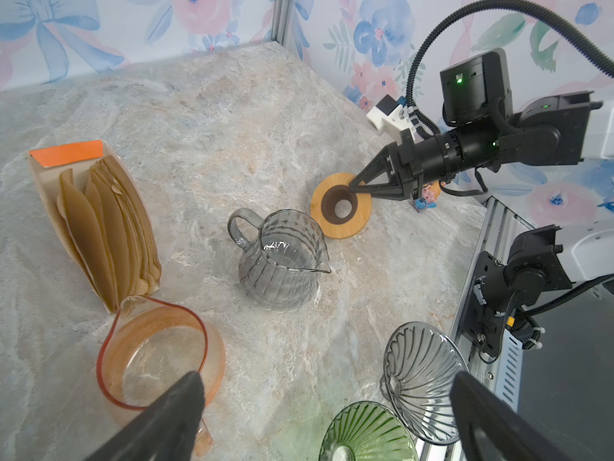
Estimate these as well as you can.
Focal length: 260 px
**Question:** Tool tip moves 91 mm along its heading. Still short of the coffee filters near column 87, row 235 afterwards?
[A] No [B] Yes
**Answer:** B

